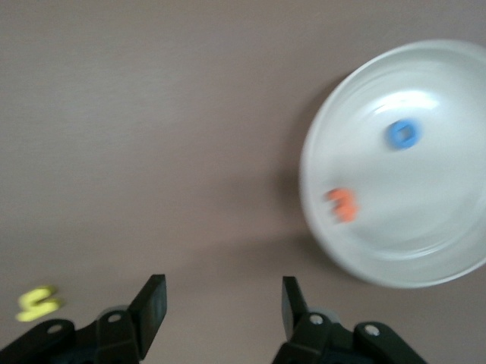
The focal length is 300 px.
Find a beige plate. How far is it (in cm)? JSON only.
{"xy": [456, 250], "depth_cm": 26.1}
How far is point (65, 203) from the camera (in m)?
0.26
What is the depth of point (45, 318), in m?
0.27
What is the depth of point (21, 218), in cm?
25.9
